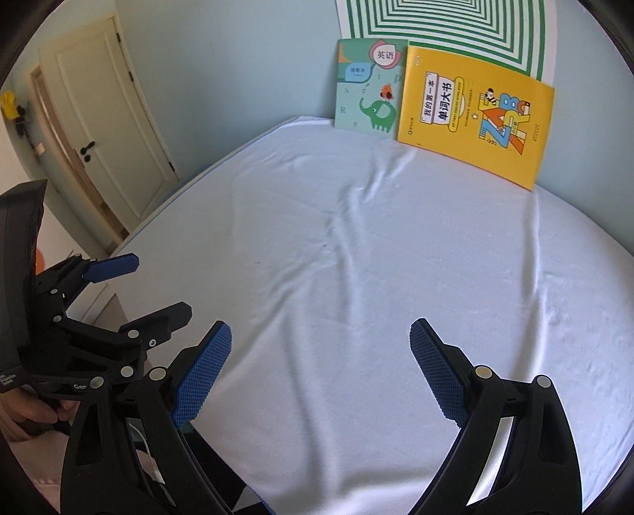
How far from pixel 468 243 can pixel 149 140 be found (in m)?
2.095

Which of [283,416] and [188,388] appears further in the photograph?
[283,416]

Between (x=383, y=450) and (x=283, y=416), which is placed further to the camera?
(x=283, y=416)

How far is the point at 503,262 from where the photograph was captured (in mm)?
261

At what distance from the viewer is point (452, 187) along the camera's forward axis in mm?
367

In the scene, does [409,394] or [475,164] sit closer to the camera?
[409,394]

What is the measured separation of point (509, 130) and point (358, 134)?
354 millimetres

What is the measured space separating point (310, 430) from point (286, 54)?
82.5 cm

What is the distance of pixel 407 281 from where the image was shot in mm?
266

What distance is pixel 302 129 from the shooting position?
1.919 ft

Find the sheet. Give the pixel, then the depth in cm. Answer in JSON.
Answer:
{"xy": [376, 257], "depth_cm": 29.2}

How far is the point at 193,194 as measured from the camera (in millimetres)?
448

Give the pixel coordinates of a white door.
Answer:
(102, 130)

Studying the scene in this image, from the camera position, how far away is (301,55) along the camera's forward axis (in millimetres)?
499

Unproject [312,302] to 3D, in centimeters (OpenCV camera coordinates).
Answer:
(-0.7, 4.8, 26.5)

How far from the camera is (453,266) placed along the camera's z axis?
0.270 meters

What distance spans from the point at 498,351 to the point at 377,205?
0.262 m

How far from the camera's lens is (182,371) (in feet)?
0.228

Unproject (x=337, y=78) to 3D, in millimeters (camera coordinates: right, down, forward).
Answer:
(50, -474, 511)
